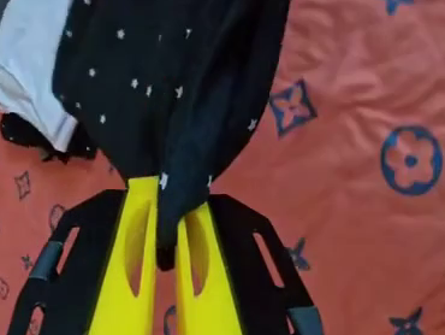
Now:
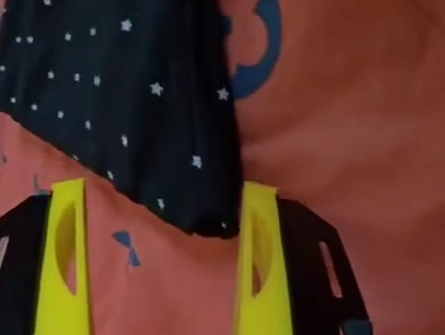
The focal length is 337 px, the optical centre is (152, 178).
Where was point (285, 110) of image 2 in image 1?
[433, 206]
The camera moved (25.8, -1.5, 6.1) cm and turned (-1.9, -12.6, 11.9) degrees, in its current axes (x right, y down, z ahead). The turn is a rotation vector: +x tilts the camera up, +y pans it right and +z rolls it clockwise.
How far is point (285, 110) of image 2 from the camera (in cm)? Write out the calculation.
Match in image 1: (433, 206)
Lens distortion: too large to triangulate
Depth ≈ 12.5 cm
